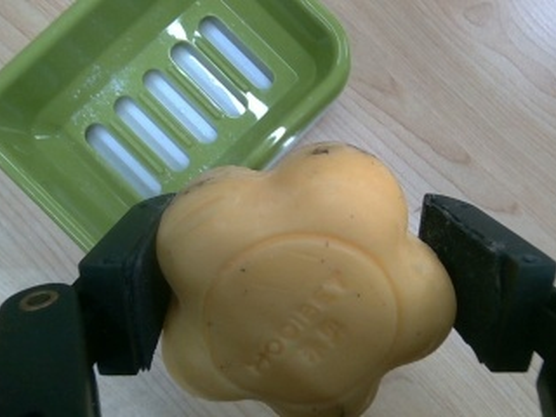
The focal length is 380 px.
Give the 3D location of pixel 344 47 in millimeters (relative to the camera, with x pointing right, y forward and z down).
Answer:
(25, 143, -61)

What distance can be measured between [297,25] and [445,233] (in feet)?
0.355

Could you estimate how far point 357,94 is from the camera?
178mm

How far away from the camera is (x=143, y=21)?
159 millimetres

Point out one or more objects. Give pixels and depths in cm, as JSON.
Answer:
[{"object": "orange flower-shaped soap bar", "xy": [301, 287], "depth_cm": 6.3}, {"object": "dish", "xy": [146, 94], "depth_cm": 16.3}]

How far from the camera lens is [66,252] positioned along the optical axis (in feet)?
0.555

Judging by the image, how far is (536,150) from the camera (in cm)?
17.8

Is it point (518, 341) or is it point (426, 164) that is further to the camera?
point (426, 164)

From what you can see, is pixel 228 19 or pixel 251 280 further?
pixel 228 19

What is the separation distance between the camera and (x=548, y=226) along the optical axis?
177 mm

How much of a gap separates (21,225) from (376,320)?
16.9 cm

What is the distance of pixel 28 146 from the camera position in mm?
146

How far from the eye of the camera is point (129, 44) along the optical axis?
15.9 cm

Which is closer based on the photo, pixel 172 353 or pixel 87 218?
pixel 172 353

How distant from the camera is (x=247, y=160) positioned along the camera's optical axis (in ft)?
0.461

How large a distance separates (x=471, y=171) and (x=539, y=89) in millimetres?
53

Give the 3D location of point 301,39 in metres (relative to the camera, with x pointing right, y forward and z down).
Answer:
(0.010, 0.156, -0.070)

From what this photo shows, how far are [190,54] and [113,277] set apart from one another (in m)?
0.129
